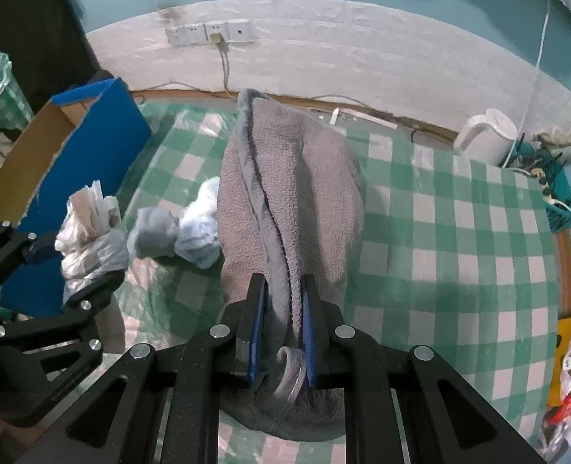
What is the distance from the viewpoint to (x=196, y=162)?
0.300m

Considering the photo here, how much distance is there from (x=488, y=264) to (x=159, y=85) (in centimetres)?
123.8

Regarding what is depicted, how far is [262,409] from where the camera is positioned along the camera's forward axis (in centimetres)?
8.4

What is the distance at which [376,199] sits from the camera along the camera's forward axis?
0.923 feet

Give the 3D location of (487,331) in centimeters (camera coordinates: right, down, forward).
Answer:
(22.5, 11.6, 21.0)

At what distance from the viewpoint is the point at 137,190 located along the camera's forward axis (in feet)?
0.898

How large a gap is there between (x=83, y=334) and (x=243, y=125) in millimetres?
153

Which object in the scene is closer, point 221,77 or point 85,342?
point 85,342

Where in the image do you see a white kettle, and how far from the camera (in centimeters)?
(487, 134), 50.7 centimeters

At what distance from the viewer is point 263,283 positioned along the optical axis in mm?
105

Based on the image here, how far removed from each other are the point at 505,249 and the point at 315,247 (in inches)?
11.34

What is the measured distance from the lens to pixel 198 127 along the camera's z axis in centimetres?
31.6

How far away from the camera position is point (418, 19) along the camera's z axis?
0.444 metres

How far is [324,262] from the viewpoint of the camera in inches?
5.20

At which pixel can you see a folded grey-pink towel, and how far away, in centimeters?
(290, 180), 12.4 centimeters

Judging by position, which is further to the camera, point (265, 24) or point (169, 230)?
point (265, 24)

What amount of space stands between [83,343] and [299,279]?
0.391ft

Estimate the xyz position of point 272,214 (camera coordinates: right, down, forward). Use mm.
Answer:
(-6, -8, 119)

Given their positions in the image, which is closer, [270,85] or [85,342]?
[85,342]
